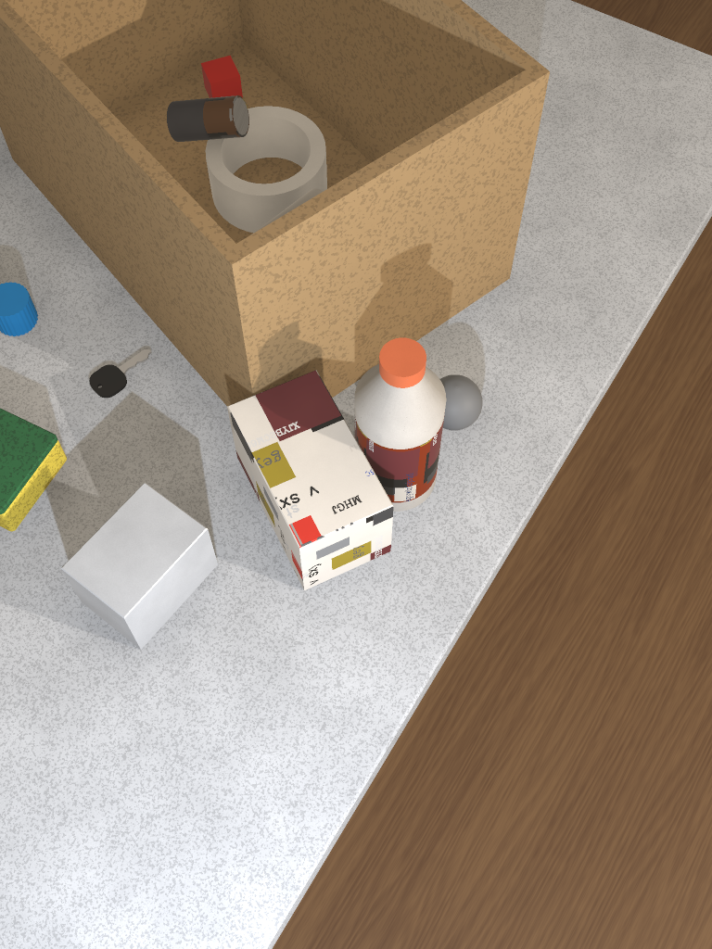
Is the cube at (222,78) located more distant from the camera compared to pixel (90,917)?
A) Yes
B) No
A) Yes
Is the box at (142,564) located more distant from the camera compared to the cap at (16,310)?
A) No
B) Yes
A) No
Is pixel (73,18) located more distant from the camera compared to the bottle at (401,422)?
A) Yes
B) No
A) Yes
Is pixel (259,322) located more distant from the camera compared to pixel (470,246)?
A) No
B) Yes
A) No
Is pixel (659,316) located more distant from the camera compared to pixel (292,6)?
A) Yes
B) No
A) Yes
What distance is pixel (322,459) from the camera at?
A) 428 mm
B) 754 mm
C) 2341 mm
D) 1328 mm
B) 754 mm
